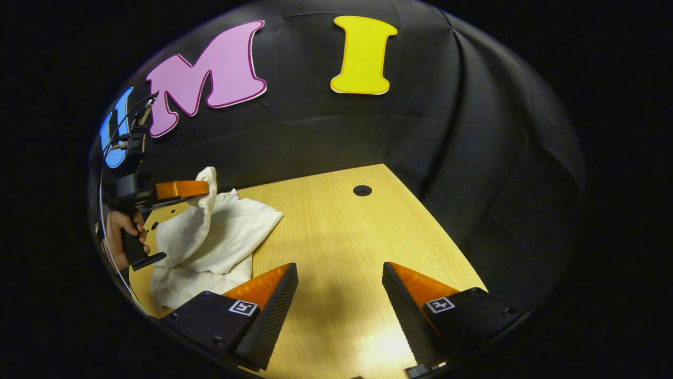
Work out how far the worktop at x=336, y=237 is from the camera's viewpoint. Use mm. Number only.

360

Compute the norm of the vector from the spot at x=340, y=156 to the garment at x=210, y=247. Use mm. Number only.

489

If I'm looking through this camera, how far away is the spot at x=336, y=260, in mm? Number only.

311

